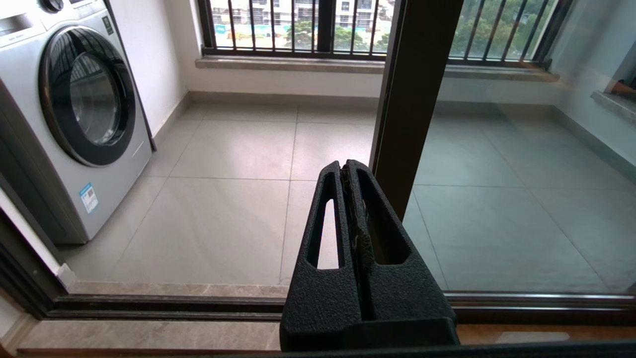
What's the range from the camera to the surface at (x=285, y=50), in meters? 2.08 m
